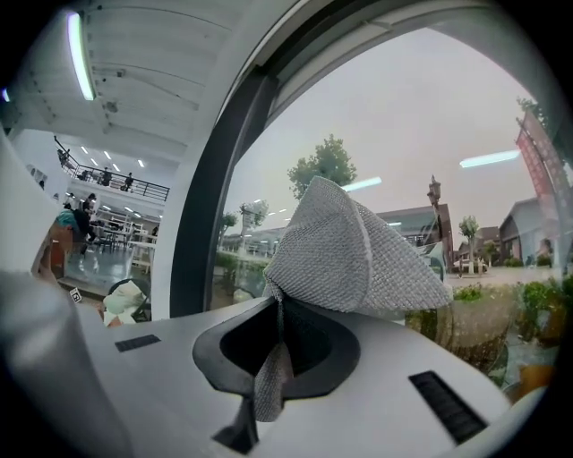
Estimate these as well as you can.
1. Guess how far pixel (217, 135) is from the lens. A rough figure will do. Say it as you would aloud.
nineteen inches
2. the depth at pixel (243, 133)? A rough figure will do. Say it as you would aloud.
twenty-two inches
3. Estimate the camera's range to pixel (200, 292). A rough figure will do. Say it as you would aloud.
sixteen inches
4. Pixel (201, 231) is how far from the camera? A rough figure will do. Say it as you would aloud.
seventeen inches
5. Judging from the image, how far is pixel (217, 135) from pixel (197, 296)? A rough figure will do. Say it as you would aloud.
twenty-six inches
6. Quick check: how far is pixel (200, 292) from pixel (211, 202)? A rough figure will do. Say it as you would aloud.
thirteen inches
7. How far is pixel (215, 206) to pixel (201, 231)? A rough figure will do. Say it as you would aloud.
four inches
